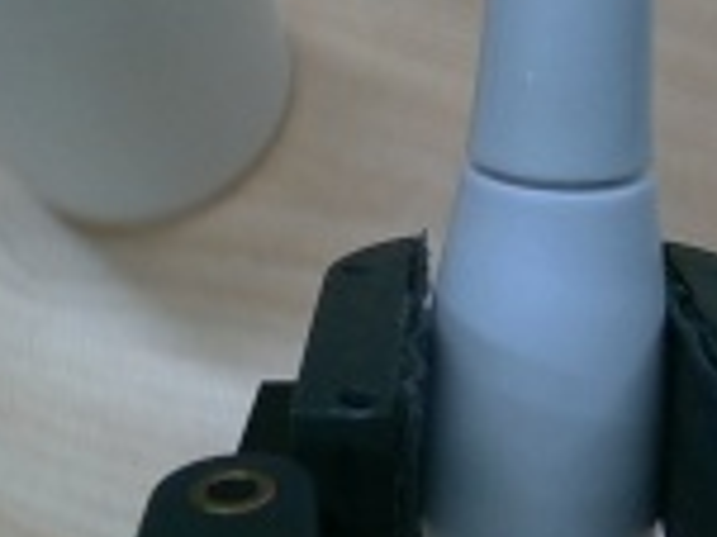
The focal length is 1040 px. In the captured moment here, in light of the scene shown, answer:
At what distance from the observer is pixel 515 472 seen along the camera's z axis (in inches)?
3.46

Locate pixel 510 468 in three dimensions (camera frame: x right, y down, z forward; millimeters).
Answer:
(13, 17, 88)

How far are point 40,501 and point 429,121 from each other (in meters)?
0.116

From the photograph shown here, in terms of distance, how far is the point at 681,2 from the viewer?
0.238 metres

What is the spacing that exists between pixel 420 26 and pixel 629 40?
170mm

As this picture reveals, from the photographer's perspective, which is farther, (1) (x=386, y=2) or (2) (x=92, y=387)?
(1) (x=386, y=2)

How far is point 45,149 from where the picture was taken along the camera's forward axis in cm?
21.0

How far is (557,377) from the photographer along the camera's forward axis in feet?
0.280

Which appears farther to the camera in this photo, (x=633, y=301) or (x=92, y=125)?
(x=92, y=125)

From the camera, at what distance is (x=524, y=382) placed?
8.6 cm

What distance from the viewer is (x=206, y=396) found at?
219 mm

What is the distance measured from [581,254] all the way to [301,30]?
0.593 ft

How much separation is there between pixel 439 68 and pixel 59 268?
9.7cm

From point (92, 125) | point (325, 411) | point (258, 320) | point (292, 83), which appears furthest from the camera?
point (292, 83)

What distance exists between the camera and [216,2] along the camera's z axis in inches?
7.64

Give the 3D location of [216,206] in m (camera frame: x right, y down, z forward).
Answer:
(-0.031, -0.014, 0.237)

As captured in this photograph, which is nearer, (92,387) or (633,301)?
(633,301)

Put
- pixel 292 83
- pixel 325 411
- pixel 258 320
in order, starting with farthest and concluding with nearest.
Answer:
pixel 292 83 > pixel 258 320 > pixel 325 411

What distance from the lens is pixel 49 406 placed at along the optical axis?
0.224 meters

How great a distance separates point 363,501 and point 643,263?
0.103 ft

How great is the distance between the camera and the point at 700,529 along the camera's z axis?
3.23 inches

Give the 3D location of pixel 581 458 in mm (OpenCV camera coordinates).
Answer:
(19, 16, 87)

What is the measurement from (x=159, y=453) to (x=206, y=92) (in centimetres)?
7.4
